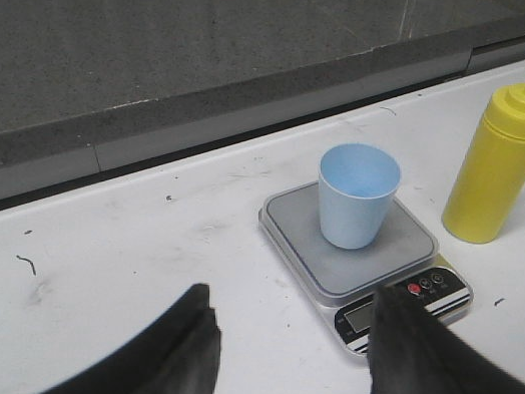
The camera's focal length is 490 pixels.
1. After turning the image 90 degrees counterclockwise, is the bottle at pixel <521, 114> below or above the cup?
above
2. Seen from the camera, does reaching the cup from its left put the hand between the bottle at pixel <521, 114> and the cup?
no
3. Scanning upward from the bottom edge of the image, which of the bottle at pixel <521, 114> or the cup do you hit last?
the bottle
